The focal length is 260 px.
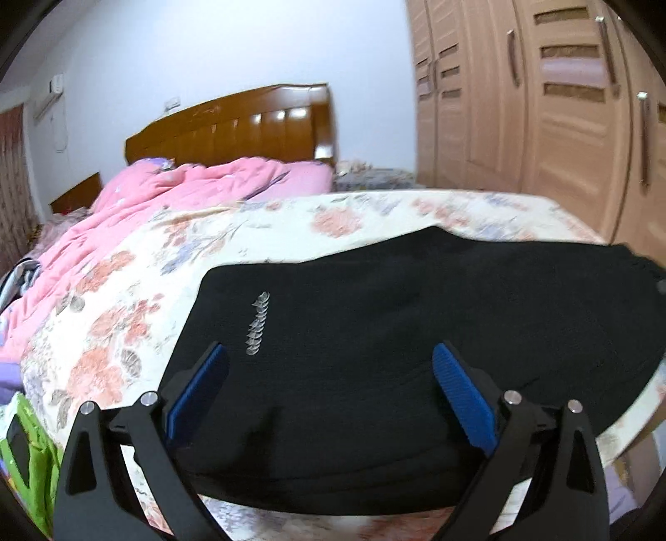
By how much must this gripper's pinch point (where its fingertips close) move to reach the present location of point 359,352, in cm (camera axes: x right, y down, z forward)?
(2.0, 2.1, 4.7)

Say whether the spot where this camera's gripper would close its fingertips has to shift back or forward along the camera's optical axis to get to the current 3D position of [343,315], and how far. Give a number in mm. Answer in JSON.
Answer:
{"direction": "forward", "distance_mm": 76}

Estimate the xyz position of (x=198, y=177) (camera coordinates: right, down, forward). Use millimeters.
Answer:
(-747, -538, 1226)

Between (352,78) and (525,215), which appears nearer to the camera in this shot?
(525,215)

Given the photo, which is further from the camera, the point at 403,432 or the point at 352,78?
the point at 352,78

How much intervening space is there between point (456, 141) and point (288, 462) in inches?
52.42

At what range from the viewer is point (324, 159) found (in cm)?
159.7

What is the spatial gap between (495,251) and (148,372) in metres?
0.40

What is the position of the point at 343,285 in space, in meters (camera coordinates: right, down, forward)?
(0.010, 0.010, 0.230)

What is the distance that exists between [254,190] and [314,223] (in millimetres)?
707

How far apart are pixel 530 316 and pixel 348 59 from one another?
1.87 metres

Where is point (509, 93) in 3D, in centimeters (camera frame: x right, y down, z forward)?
(58.4, -59.5, 52.8)

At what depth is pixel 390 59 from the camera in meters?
1.28

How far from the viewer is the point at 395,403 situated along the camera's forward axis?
0.472 ft

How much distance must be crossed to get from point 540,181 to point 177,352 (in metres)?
0.88

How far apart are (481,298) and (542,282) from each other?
0.303ft

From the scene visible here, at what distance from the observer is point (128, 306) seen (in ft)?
0.90

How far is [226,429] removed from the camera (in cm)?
13.3

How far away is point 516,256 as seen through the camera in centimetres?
25.0

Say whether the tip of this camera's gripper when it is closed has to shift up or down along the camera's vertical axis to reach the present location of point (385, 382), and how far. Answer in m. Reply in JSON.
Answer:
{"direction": "down", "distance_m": 0.037}

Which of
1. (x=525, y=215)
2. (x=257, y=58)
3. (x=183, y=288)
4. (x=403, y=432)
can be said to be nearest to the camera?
(x=403, y=432)

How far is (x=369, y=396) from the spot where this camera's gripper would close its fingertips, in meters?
0.05

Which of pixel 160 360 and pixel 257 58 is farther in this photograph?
pixel 257 58

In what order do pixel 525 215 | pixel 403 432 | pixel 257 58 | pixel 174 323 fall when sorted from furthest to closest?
pixel 257 58 → pixel 525 215 → pixel 174 323 → pixel 403 432

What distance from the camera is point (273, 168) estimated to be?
4.059ft

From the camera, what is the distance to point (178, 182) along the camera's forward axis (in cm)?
118.9

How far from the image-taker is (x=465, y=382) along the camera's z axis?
0.08 meters
